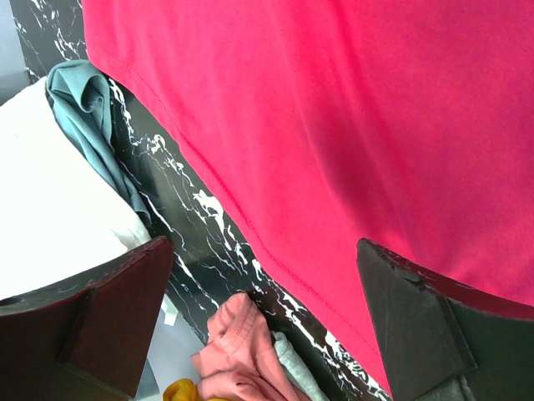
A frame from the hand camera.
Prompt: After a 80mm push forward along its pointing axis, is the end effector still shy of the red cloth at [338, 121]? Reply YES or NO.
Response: NO

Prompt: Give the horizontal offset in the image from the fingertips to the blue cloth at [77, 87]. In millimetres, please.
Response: left 179mm

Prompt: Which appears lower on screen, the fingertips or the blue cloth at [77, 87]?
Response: the fingertips

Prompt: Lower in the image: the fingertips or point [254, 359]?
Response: point [254, 359]

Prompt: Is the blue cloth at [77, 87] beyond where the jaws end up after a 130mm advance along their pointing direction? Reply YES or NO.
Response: YES

